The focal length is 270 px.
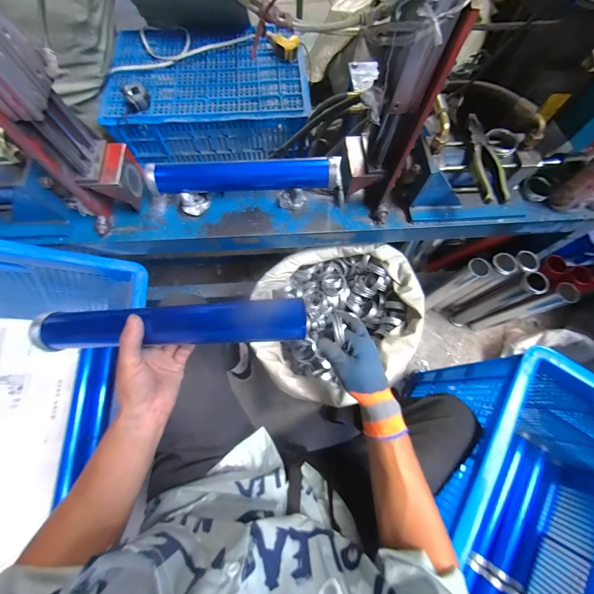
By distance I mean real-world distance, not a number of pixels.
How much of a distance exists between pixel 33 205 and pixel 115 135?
510mm

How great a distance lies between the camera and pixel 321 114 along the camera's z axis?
691 mm

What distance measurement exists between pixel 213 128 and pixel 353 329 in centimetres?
79.7

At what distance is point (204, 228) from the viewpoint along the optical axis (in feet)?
1.779

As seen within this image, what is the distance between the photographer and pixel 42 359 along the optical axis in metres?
0.825

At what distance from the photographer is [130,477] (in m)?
0.312

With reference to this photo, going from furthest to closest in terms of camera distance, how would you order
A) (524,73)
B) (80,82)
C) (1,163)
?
1. (80,82)
2. (524,73)
3. (1,163)

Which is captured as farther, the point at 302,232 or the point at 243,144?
the point at 243,144

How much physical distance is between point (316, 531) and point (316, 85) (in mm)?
1397

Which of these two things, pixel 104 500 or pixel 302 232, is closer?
pixel 104 500

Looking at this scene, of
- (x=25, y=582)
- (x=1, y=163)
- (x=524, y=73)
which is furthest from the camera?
(x=524, y=73)

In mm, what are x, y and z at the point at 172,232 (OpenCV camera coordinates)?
(-254, -132, 542)

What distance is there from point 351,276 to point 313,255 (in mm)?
135

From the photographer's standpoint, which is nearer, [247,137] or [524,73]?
[524,73]

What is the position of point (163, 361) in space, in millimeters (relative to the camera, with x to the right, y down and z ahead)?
(-186, 91, 372)

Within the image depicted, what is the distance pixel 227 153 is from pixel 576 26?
0.878 meters

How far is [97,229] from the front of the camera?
51.5cm

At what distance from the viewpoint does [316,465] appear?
492mm

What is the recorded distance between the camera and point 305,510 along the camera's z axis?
0.409 metres

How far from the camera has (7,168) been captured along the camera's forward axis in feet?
1.552

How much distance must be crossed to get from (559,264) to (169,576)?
99.3 centimetres

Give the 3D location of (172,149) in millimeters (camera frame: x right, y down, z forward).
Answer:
(-423, -500, 903)

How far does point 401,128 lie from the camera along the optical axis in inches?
15.81
